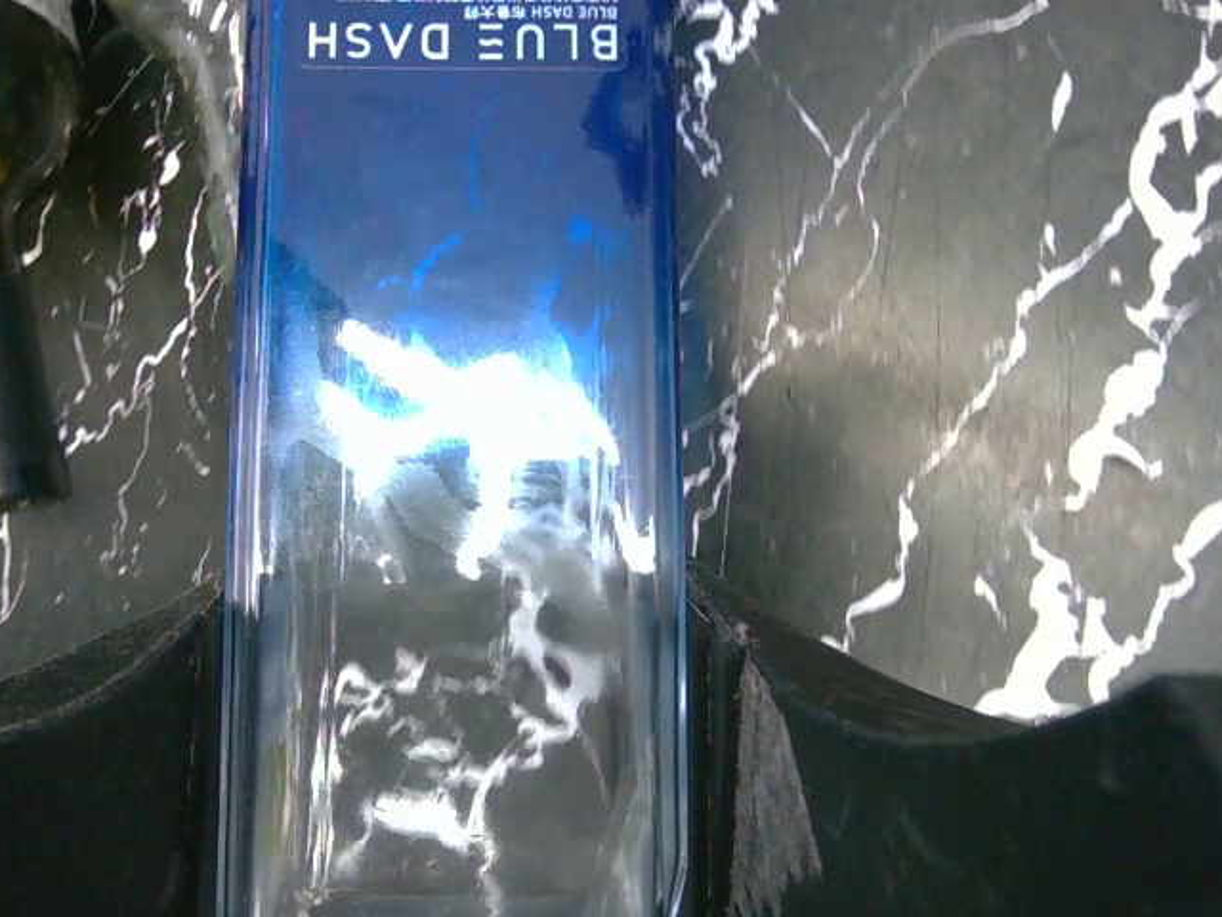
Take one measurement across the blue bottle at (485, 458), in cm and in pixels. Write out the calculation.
True size ≈ 5.6 cm
Edge pixels: (237, 458), (676, 458)
Size in pixels = 676 - 237 = 439 px
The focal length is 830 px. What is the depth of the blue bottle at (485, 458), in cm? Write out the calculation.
Distance from the camera = focal length * true size / size in pixels = 830 * 5.6 / 439 = 10.6 cm
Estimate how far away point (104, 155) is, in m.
0.25
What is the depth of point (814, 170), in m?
0.19
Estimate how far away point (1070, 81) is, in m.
0.17
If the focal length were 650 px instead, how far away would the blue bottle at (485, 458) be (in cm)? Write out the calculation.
Distance from the camera = focal length * true size / size in pixels = 650 * 5.6 / 439 = 8.3 cm
